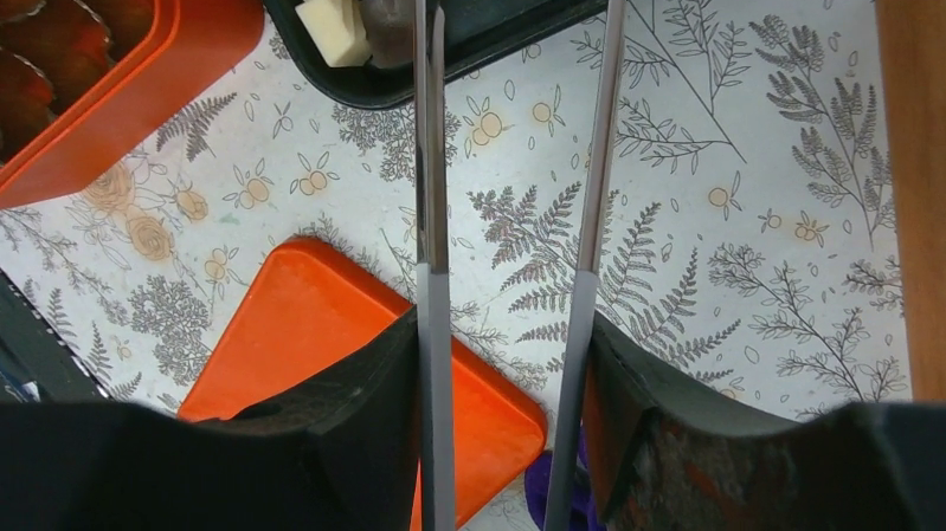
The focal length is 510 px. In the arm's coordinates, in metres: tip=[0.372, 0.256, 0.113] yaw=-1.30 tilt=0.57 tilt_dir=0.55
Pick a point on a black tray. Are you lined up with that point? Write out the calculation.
Black tray: pixel (514, 1)
Spot straight below the gripper: (544, 221)
Gap right in the picture ≈ -0.015 m
Gap up in the picture ≈ 0.096 m
Picture right, in the arm's axes = (cos(yaw), sin(yaw)) = (cos(-1.30), sin(-1.30)) = (0.267, -0.964)
Picture up, in the arm's axes = (-sin(yaw), cos(yaw)) = (0.964, 0.267)
Move = gap right × picture right + gap up × picture up = -0.015 × (0.267, -0.964) + 0.096 × (0.964, 0.267) = (0.089, 0.040) m
Target = tip + move = (0.372, 0.256) + (0.089, 0.040) = (0.461, 0.296) m
Distance to move = √(0.089² + 0.040²) = 0.098 m
Lined up (within 0.02 m)? 0.098 ≥ 0.02, so no
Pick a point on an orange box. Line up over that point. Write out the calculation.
Orange box: pixel (204, 34)
Spot straight below the gripper: (544, 221)
Gap right in the picture ≈ -0.138 m
Gap up in the picture ≈ 0.084 m
Picture right, in the arm's axes = (cos(yaw), sin(yaw)) = (cos(-1.30), sin(-1.30)) = (0.267, -0.964)
Picture up, in the arm's axes = (-sin(yaw), cos(yaw)) = (0.964, 0.267)
Move = gap right × picture right + gap up × picture up = -0.138 × (0.267, -0.964) + 0.084 × (0.964, 0.267) = (0.044, 0.155) m
Target = tip + move = (0.372, 0.256) + (0.044, 0.155) = (0.416, 0.411) m
Distance to move = √(0.044² + 0.155²) = 0.161 m
Lined up before the move (within 0.02 m)? 0.161 ≥ 0.02, so no
